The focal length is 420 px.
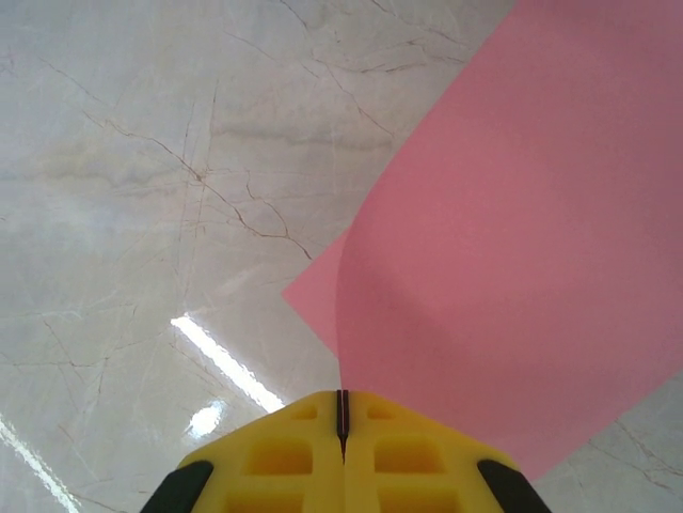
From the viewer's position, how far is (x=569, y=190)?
12.9 cm

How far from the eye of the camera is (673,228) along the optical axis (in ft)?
0.409

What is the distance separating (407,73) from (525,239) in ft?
0.226

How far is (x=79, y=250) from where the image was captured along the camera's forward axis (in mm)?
161

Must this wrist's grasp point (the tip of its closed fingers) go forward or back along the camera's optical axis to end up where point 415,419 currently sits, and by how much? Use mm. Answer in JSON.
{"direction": "back", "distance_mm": 17}

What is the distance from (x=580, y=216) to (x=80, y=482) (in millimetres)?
197

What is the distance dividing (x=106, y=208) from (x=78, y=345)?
53 mm

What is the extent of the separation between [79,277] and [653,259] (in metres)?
0.198

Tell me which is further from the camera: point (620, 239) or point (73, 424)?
point (73, 424)

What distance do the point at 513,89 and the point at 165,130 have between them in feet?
0.410

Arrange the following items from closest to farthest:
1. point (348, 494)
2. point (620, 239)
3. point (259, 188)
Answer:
point (348, 494)
point (620, 239)
point (259, 188)

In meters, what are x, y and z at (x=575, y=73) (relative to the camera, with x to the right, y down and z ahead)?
(0.076, -0.059, 0.132)

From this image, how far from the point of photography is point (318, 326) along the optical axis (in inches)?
5.64

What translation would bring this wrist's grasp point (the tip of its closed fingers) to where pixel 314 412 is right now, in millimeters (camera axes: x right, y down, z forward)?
(-6, -6, -12)

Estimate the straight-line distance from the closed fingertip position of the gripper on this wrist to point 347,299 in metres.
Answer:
0.054

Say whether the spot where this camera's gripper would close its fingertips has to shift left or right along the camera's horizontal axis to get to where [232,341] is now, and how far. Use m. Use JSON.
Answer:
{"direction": "left", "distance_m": 0.038}

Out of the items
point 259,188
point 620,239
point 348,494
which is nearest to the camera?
point 348,494

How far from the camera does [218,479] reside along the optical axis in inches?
2.30

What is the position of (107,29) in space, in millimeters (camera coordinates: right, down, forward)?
(-92, -92, 167)

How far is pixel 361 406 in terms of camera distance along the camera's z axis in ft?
0.267

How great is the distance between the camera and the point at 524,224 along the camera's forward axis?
13.1 cm

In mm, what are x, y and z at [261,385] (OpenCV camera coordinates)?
(-26, 44, 145)

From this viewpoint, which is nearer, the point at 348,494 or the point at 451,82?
the point at 348,494

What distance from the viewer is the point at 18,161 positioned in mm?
169

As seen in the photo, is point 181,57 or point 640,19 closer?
point 640,19

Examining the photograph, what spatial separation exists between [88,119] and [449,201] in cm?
14.3

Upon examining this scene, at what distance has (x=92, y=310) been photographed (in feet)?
0.520
